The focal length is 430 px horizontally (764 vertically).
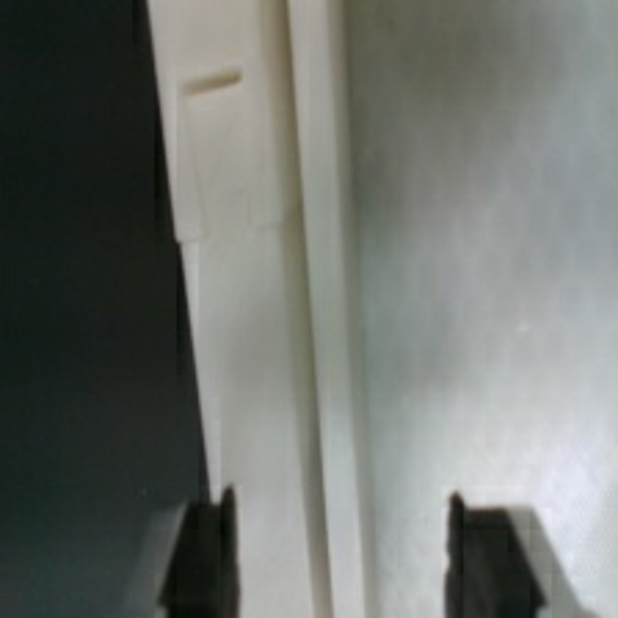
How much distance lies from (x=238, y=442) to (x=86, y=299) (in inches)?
2.34

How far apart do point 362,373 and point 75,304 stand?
81 millimetres

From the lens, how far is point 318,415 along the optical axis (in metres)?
0.088

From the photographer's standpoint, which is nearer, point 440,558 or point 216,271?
point 216,271

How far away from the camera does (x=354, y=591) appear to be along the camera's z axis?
91 mm

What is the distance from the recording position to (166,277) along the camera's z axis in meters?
0.115

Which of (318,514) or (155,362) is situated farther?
(155,362)

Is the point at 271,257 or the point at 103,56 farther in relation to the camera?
the point at 103,56

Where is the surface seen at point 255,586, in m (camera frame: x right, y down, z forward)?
(-0.013, 0.034, 0.095)

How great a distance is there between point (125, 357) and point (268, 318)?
5.8 cm

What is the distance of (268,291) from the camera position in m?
0.084

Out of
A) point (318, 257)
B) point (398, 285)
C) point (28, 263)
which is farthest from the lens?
point (28, 263)

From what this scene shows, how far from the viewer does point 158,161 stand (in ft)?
0.364

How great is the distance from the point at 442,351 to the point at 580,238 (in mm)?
32

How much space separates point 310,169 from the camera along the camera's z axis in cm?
7.9

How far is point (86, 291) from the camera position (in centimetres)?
12.1

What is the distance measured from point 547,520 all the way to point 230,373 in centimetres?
7.7

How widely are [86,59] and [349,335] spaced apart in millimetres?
78

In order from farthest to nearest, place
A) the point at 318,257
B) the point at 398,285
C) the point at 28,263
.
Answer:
the point at 28,263
the point at 398,285
the point at 318,257

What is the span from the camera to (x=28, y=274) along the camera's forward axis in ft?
0.409

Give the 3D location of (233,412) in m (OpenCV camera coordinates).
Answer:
(-0.016, 0.013, 0.089)

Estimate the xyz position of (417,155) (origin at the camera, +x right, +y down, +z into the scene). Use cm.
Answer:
(2.3, -1.9, 9.8)

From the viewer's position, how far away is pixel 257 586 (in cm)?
9.5
